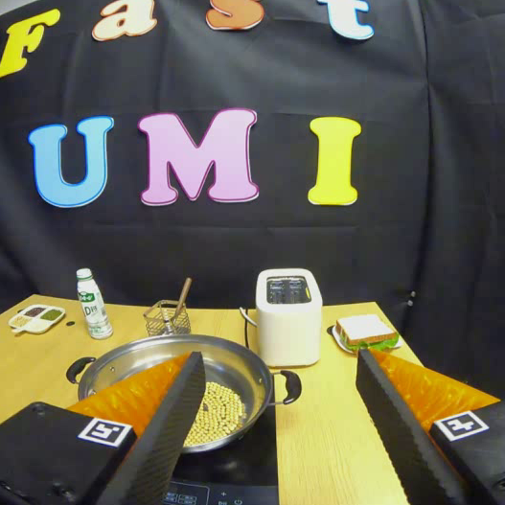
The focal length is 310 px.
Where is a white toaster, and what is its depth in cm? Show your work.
Position in the image: (286, 295)
Edges: (258, 318), (321, 316)
Size in pixels = √((321 − 258)² + (318 − 316)²) = 63 px
Actual size ≈ 11.8 cm
Distance from the camera = focal length × actual size / size in pixels = 310 × 11.8 / 63 = 58.1 cm
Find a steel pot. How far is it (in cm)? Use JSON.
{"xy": [234, 367], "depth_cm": 44.8}
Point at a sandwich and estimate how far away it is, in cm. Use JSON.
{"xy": [366, 333], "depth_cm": 59.4}
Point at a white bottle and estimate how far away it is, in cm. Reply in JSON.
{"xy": [89, 292], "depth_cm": 62.1}
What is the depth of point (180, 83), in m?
0.869
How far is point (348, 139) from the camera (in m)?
0.961
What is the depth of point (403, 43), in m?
0.933
